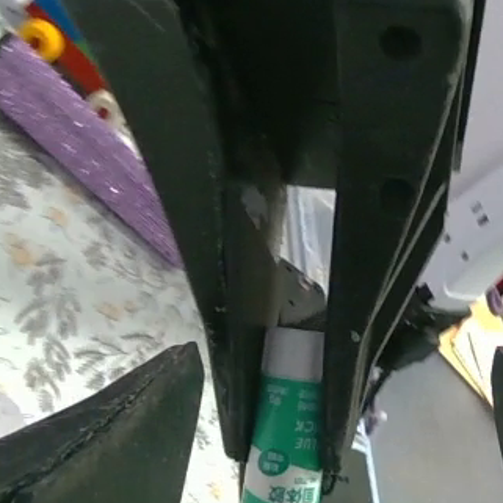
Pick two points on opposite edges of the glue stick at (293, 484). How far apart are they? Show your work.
Physical span ≈ 1.9 cm
Opposite edges: (245, 478), (320, 488)
Span in pixels = √((320 - 245)² + (488 - 478)²) = 76 px
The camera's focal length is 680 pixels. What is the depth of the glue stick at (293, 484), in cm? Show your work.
Distance from the camera = focal length · physical span / span in pixels = 680 · 1.9 / 76 = 17.0 cm
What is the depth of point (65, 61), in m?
0.487
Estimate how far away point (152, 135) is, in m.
0.133
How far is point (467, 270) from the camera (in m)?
0.453
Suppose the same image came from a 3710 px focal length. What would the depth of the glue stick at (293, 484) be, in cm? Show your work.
Distance from the camera = focal length · physical span / span in pixels = 3710 · 1.9 / 76 = 92.8 cm
